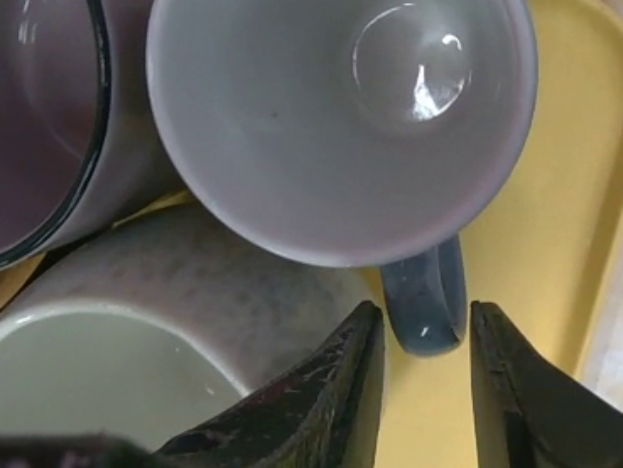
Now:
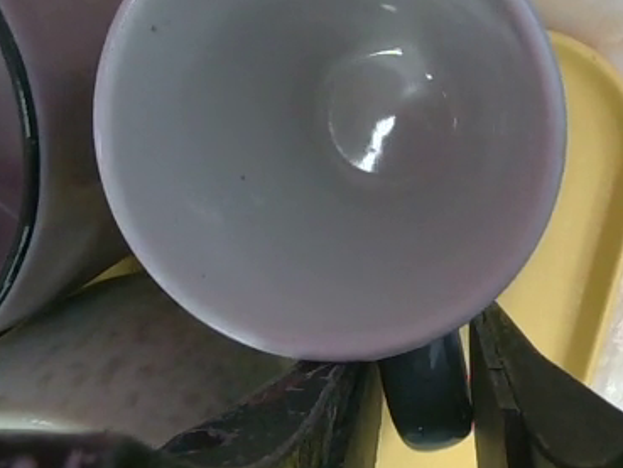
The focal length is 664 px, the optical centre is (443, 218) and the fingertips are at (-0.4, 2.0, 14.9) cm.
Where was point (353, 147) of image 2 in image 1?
[374, 91]
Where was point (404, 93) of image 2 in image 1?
[421, 42]
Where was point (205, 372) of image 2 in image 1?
[251, 279]
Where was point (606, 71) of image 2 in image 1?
[617, 25]
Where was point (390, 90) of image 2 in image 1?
[409, 39]
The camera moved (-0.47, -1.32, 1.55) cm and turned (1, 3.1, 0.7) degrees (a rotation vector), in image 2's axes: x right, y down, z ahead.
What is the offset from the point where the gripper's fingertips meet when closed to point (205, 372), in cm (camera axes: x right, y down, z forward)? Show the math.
Match in image 1: (251, 279)
Lens distortion: small
With the camera's turn undone = (251, 279) rotated by (-1, -3.1, -0.7) degrees = (212, 294)
Disparity in y = 294 - 372 = -78 px
Pixels from centre = 294 - 218 = 76 px
Depth = (focal length * move down - pixels from centre * move ahead) / disparity = (664 * (-1.32) - 76 * 1.55) / (-78) = (-876.48 - 117.8) / (-78) = -994.28 / (-78) = 12.7 cm
Right of the camera = (x - centre x) * depth / focal length = (205 - 443) * 12.7 / 664 = -4.6 cm
Down from the camera = (y - centre y) * depth / focal length = (372 - 218) * 12.7 / 664 = 2.9 cm
From the fingertips = (right, down, depth) - fingertips = (-4.6, 2.9, 12.7) - (-0.4, 2.0, 14.9) = (-4.2, 0.9, -2.2) cm
Between the fingers? maybe
